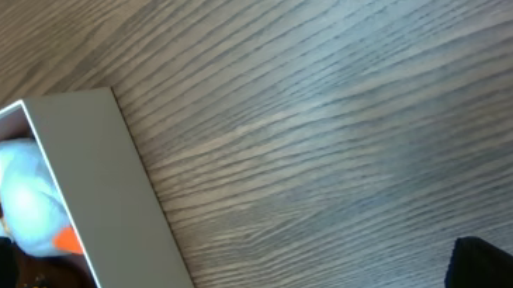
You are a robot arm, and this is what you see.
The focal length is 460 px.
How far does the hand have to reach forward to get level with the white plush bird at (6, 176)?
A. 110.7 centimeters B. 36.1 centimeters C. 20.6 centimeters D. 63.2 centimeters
C.
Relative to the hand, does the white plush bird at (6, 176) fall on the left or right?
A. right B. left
B.
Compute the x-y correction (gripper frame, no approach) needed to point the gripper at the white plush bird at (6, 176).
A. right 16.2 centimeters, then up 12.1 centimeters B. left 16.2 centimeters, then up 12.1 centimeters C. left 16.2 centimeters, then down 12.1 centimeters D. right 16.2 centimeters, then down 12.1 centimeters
C.
